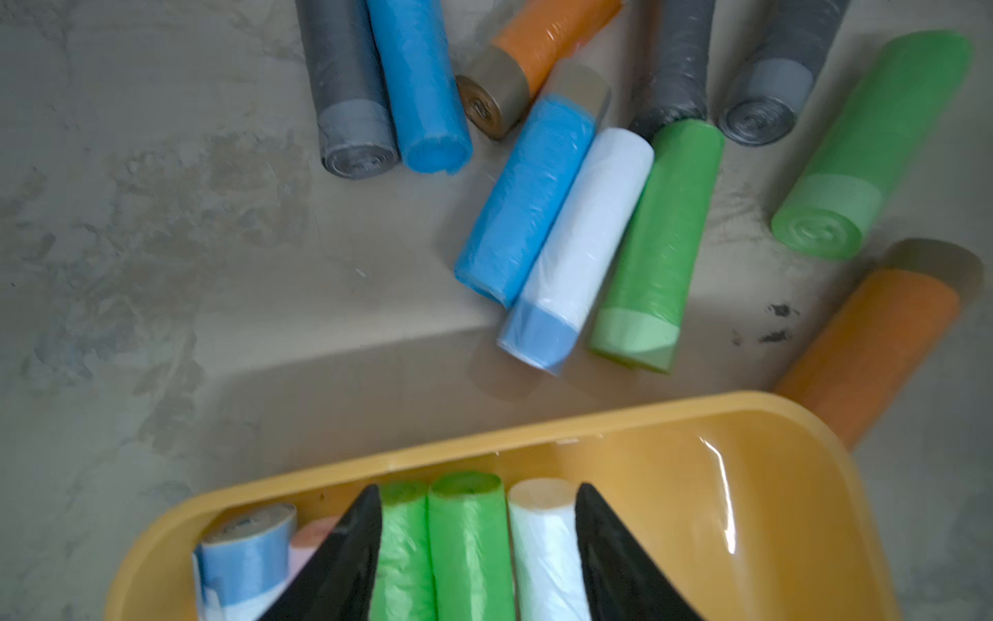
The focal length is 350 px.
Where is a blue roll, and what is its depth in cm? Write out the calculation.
Position in the image: (523, 197)
Edges: (480, 293), (589, 69)
Size in pixels = √((589 − 480)² + (293 − 69)²) = 249 px
Real size ≈ 14.9 cm
Distance = focal length × real size / size in pixels = 350 × 14.9 / 249 = 20.9 cm
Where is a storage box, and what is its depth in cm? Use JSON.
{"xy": [779, 485], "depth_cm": 20.2}
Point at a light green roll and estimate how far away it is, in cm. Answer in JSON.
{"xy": [870, 146], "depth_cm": 21.6}
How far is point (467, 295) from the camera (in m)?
0.243
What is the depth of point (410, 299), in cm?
24.2
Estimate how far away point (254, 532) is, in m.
0.182
